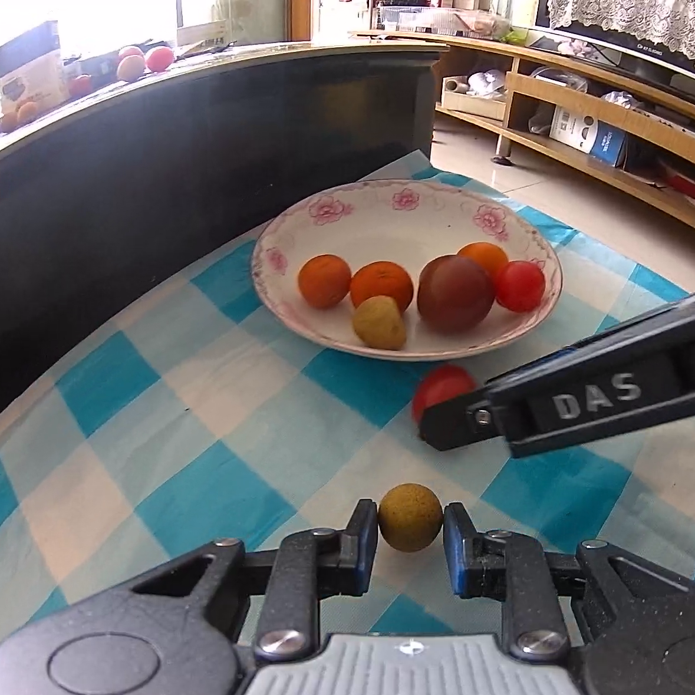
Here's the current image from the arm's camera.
the white flowered bowl at <384, 201> vs the dark plum at <455, 293> closest ... the dark plum
the wooden TV shelf at <642, 135> vs the small brown round fruit at <410, 525> closest ... the small brown round fruit
the dark plum at <455, 293> width ... 4.1 cm
the small brown round fruit at <410, 525>–the wooden TV shelf at <642, 135> distance ... 108.0 cm
